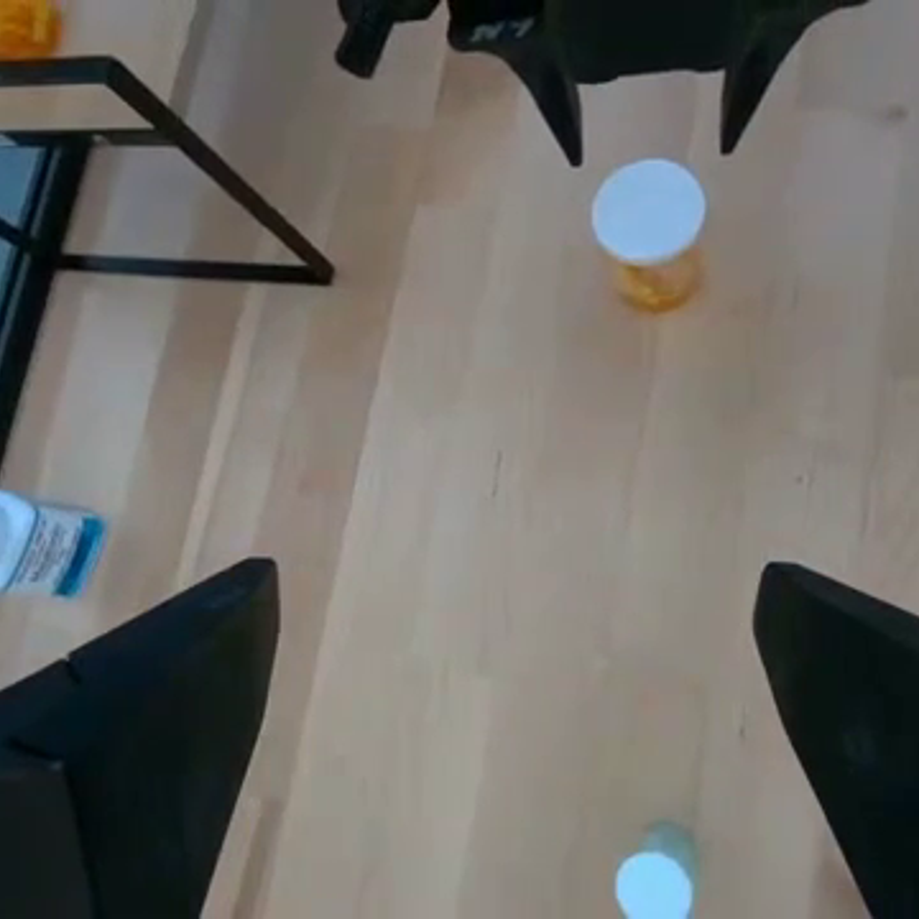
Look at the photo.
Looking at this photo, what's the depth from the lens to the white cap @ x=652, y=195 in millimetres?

340 mm

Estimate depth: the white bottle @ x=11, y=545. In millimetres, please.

416 mm

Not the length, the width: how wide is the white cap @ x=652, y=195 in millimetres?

45 mm

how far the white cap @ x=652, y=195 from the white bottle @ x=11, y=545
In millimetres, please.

349 mm

